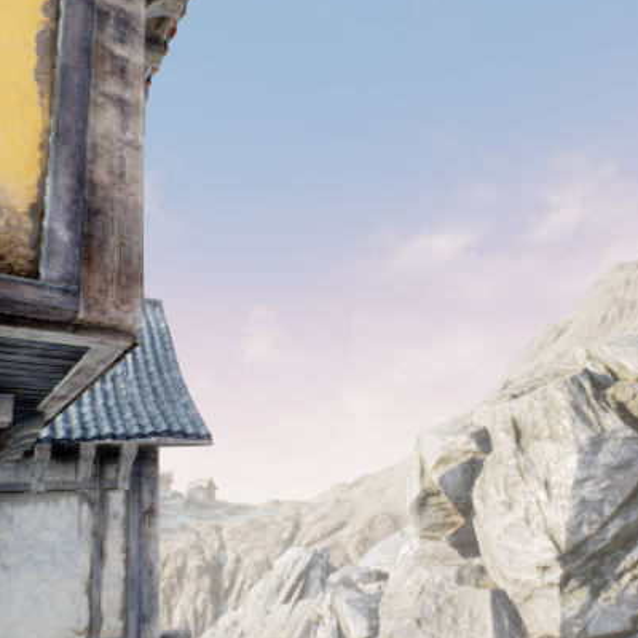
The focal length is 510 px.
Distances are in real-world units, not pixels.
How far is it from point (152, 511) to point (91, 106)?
511 centimetres

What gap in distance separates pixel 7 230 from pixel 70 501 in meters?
4.56

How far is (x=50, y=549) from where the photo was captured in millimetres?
5436

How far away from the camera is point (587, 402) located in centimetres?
3176

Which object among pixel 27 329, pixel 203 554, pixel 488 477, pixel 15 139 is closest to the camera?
pixel 27 329

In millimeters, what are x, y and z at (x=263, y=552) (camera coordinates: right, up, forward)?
(-6592, -27171, 57225)

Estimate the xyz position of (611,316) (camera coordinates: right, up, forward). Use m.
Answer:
(43.54, -0.04, 84.21)

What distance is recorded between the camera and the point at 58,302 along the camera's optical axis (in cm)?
234

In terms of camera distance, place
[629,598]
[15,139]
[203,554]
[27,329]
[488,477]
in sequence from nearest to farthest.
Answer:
[27,329]
[15,139]
[629,598]
[488,477]
[203,554]

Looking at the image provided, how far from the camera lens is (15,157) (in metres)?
2.51

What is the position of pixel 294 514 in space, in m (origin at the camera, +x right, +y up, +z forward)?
(-4.00, -29.12, 74.17)

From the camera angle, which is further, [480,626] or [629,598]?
[480,626]

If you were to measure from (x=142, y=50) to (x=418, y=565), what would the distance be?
131 ft

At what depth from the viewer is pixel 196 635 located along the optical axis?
43.1 m

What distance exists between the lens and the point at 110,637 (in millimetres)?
5471

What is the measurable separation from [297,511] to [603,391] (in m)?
56.2

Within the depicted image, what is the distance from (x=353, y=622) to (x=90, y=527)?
34.2m

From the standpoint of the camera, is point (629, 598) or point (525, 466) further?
point (525, 466)

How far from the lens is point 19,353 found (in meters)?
2.74

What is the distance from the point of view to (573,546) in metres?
28.4

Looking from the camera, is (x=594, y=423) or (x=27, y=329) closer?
(x=27, y=329)

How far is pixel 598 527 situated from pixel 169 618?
37.4m

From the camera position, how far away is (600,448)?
29728mm
